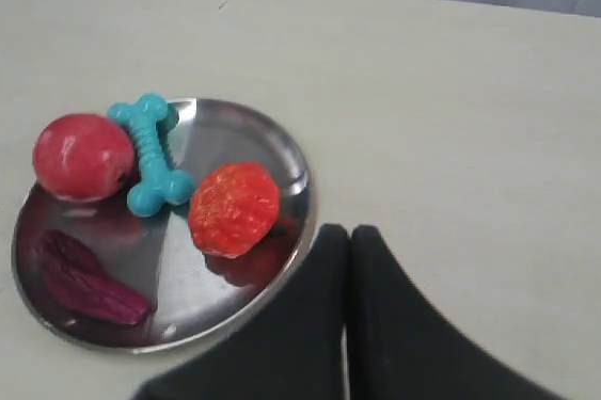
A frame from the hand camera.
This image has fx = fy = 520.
Could you tell me whether the orange knobbly ball at pixel (233, 208) would fit into a gap 4 cm wide? True or false? false
Which is nearer to the camera, would you say: the orange knobbly ball at pixel (233, 208) or the turquoise bone at pixel (154, 153)? Reply in plain English. The orange knobbly ball is closest.
From where this photo was taken, how far away is the silver plate at pixel (254, 126), in centimeters? Reply in plain English. Close to 53.1 cm.
